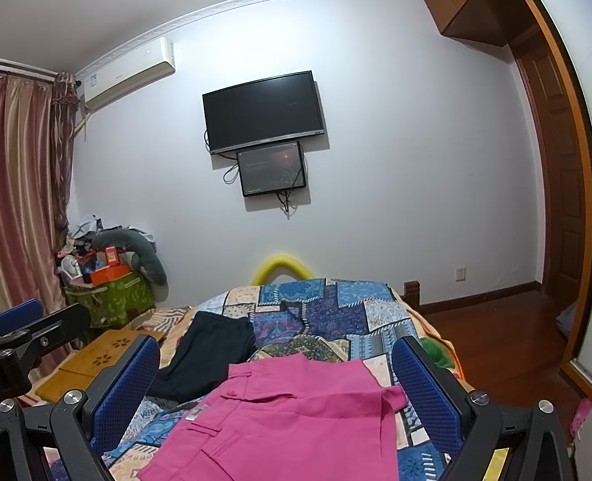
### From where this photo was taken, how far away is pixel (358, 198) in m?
1.7 meters

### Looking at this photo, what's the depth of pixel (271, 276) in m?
1.8 meters

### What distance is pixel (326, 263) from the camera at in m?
1.8 meters

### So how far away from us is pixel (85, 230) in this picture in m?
1.7 meters

